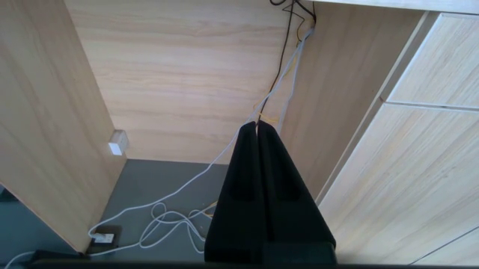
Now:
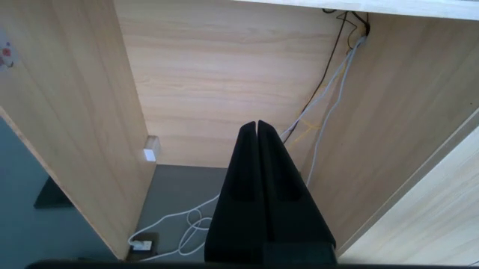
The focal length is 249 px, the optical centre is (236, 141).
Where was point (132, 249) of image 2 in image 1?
[93, 241]
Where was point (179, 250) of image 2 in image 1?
[140, 243]
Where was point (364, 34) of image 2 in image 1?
[312, 26]
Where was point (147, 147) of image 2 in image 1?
[112, 141]
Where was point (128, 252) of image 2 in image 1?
[88, 244]
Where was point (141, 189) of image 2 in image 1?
[105, 182]
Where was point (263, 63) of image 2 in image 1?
[217, 56]
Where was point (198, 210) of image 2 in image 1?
[163, 203]
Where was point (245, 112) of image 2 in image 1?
[208, 106]
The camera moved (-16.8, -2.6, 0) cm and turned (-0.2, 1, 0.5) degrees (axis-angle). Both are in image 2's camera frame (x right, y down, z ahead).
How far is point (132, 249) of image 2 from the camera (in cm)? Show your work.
In image 1: (93, 241)
Lens distortion: small
Without the rotation = (93, 241) rotated by (0.2, -1, -0.5) degrees = (88, 242)
Shift in x = 88 - 132 = -44 px
Pixels from centre = 88 - 236 = -148 px
Depth = (focal length · move right - pixels from centre · move ahead) / shift = (249 · (-16.8) - (-148) · 0) / (-44) = (-4183.2 - 0) / (-44) = -4183.2 / (-44) = 95.1 cm
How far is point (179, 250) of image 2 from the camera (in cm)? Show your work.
In image 1: (140, 243)
Lens distortion: small
Without the rotation = (140, 243) rotated by (0.2, -1, -0.5) degrees = (136, 244)
Shift in x = 136 - 179 = -43 px
Pixels from centre = 136 - 236 = -100 px
Depth = (focal length · move right - pixels from centre · move ahead) / shift = (249 · (-16.8) - (-100) · 0) / (-43) = (-4183.2 - 0) / (-43) = -4183.2 / (-43) = 97.3 cm
